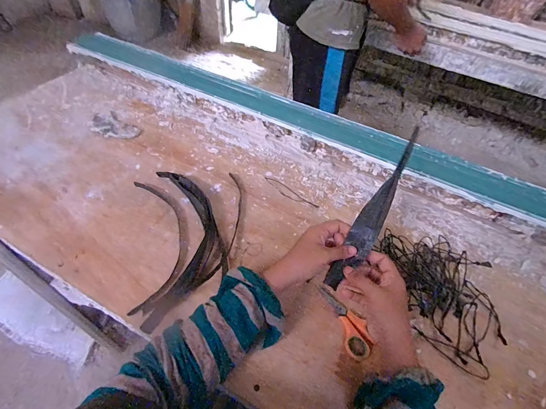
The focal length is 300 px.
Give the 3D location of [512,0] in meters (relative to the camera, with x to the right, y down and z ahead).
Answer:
(0.999, -0.848, 1.266)

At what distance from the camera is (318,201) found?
0.61m

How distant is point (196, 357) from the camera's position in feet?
1.19

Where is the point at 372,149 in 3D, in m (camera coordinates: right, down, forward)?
(0.210, -0.117, 0.641)

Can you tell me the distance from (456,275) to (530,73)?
1.05 meters

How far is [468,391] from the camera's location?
0.41 m

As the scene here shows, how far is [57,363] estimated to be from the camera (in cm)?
108.7

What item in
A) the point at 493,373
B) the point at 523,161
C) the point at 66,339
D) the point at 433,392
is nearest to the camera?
the point at 433,392

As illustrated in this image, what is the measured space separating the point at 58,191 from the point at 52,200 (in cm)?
2.3

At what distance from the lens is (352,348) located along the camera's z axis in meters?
0.43

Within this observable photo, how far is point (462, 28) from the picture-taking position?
1.18 m

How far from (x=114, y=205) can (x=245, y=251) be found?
0.26 m

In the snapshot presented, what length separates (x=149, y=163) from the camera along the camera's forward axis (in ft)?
2.09

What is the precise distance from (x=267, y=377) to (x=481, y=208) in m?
0.50

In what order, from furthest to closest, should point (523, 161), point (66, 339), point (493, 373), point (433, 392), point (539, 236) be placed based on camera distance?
point (523, 161) → point (66, 339) → point (539, 236) → point (493, 373) → point (433, 392)

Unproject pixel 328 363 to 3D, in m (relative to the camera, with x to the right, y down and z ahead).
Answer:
(0.076, 0.219, 0.420)

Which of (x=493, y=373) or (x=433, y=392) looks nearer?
(x=433, y=392)

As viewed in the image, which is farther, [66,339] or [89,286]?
[66,339]

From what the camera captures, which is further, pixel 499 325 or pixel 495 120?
pixel 495 120

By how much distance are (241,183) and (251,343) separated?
317 mm

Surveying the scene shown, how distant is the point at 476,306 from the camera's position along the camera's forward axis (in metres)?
0.48

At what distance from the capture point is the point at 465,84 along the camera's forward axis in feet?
6.82

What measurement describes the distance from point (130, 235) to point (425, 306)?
0.49 meters
